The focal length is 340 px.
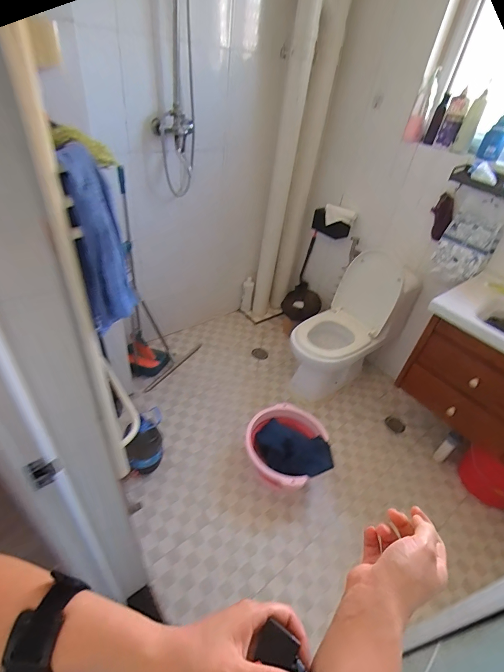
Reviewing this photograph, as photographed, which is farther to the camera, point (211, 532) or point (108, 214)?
point (211, 532)

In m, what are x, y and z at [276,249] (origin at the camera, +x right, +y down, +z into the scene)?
(0.154, -0.550, 2.153)

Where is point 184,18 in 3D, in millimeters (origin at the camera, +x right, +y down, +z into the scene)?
(-244, -1152, 1225)

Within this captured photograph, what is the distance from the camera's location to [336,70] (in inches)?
61.68

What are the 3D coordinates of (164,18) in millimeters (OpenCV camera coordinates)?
(-324, -1179, 1256)

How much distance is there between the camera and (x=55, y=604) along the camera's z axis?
278mm

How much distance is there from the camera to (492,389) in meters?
1.255

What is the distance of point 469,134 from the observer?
138.2 centimetres

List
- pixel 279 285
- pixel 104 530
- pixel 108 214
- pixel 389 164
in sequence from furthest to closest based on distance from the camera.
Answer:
pixel 279 285, pixel 389 164, pixel 104 530, pixel 108 214

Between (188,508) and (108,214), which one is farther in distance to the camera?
(188,508)

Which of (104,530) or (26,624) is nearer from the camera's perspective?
(26,624)

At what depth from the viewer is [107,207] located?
0.636 meters

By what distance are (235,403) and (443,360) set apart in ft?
3.289

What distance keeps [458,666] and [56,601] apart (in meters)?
0.754

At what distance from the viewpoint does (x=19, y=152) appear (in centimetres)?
31.2

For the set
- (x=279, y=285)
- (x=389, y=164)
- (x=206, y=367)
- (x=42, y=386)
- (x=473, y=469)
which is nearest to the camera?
(x=42, y=386)

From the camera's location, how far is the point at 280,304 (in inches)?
91.00

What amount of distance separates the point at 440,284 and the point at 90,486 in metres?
1.587

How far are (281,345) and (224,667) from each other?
2.030m

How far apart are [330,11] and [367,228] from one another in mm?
931

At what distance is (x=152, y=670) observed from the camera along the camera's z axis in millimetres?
258

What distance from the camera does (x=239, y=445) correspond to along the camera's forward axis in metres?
1.635

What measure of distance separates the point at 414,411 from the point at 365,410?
30.1 cm
